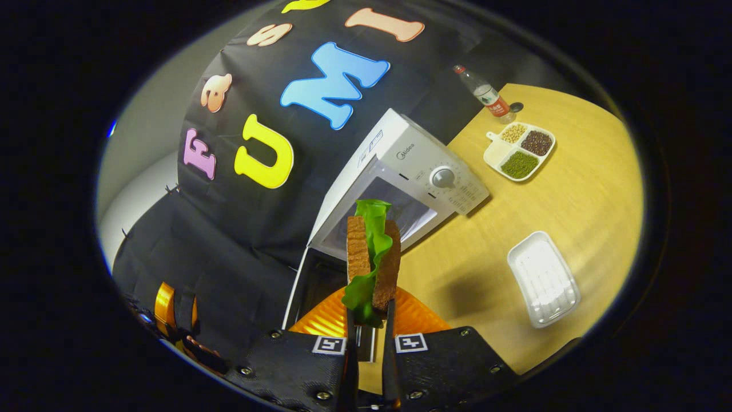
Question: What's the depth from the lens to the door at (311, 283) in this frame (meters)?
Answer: Somewhere near 0.387 m.

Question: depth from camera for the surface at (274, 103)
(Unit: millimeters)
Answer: It's 494 mm away.

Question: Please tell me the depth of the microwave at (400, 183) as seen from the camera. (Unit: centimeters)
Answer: Estimated at 33.7 cm.

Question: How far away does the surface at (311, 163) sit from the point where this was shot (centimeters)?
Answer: I'd say 64.6 cm.

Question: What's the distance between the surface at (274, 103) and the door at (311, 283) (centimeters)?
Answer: ~68.4 cm

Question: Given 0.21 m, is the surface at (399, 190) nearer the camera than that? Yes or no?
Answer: No.

